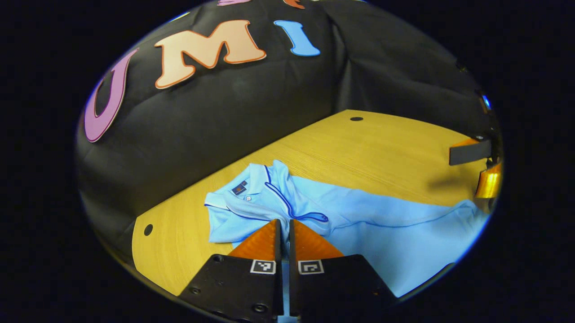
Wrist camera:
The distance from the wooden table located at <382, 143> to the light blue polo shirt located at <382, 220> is 26.2 cm.
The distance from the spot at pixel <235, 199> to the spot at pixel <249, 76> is 38.0 cm.
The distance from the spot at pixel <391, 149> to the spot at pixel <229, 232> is 39.6 cm.
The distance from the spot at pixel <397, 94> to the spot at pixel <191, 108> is 85.6 cm.
